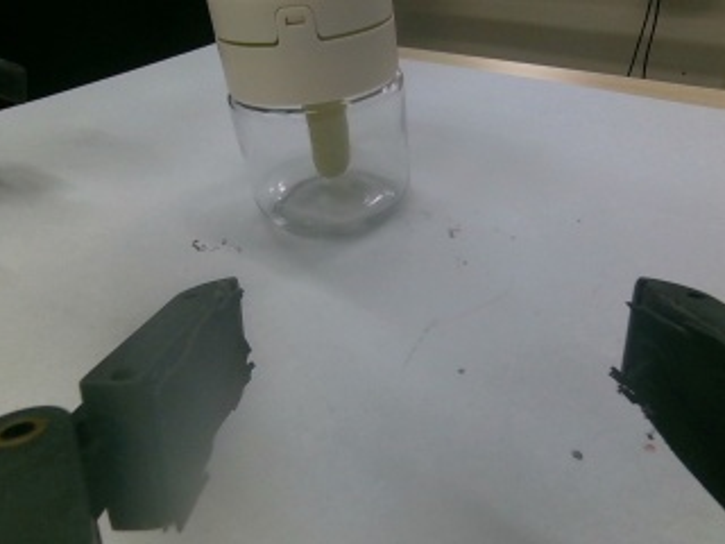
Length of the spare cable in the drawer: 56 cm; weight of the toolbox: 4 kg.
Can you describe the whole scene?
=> A clear container with a cream lid stands on a white surface, with a cream stem hanging down inside it. Two dark gripper fingers with ragged edges reach in from the left and right. The surface has some small dark marks and specks on it.
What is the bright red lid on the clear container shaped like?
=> The lid on the clear container is cream, not bright red.
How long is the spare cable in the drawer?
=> The spare cable in the drawer is 56 cm long.
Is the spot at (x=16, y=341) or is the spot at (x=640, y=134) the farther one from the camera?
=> spot at (x=640, y=134)
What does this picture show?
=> It shows a clear container with a cream lid on a white surface, seen between two dark gripper fingers.
